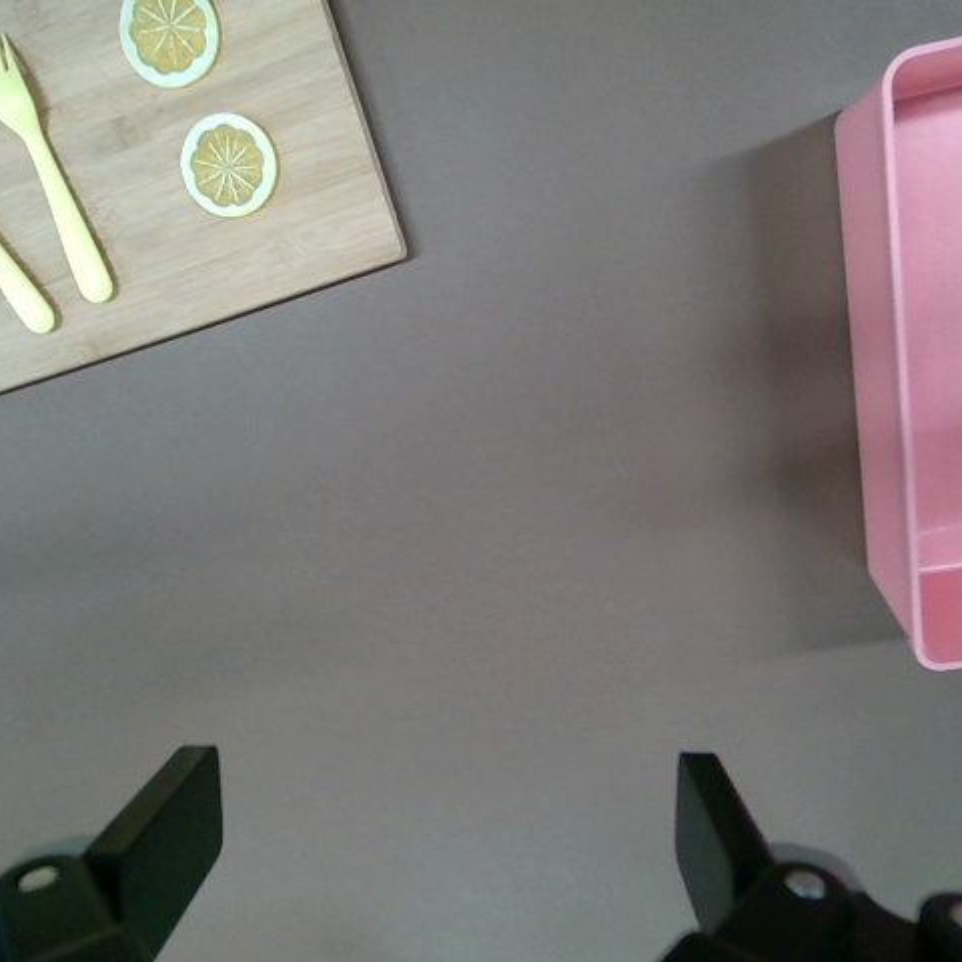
Tell me the distance from the viewpoint to the wooden board at (191,269).
Answer:
Somewhere near 491 millimeters.
Could you tell me how far to the left or right the wooden board at (191,269) is from the fingers?
Answer:
Looks like 186 millimeters to the left.
